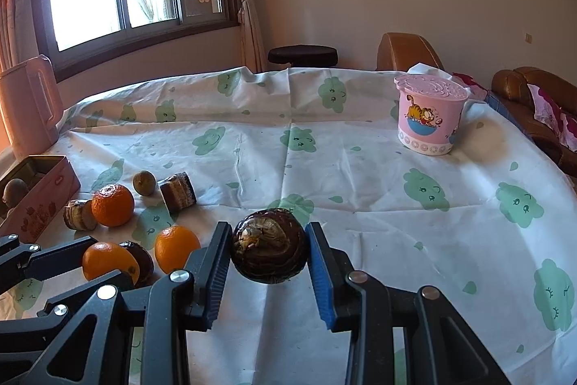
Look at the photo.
Prompt: If the photo is flipped horizontally, on which side of the dark brown round fruit at 268,249 would the pink cartoon cup appear: right or left?
Response: left

Prompt: To crop the dark brown round fruit at 268,249 out of this picture while leaving the tangerine at 113,203 in, which edge, left or right, should the crop come from?
Response: right

Prompt: Compared with the pink cartoon cup, which side edge of the frame is the tangerine at 113,203 farther from, right or left?
Response: right

Prompt: If the camera faces along -z, as in OpenGL, which would have the larger z coordinate, the pink cartoon cup or the dark brown round fruit at 268,249?
Response: the dark brown round fruit

Prompt: Suppose a cable pulls the dark brown round fruit at 268,249 and the pink cartoon cup toward the lens at the same speed. Does the dark brown round fruit at 268,249 arrive first?
Response: yes

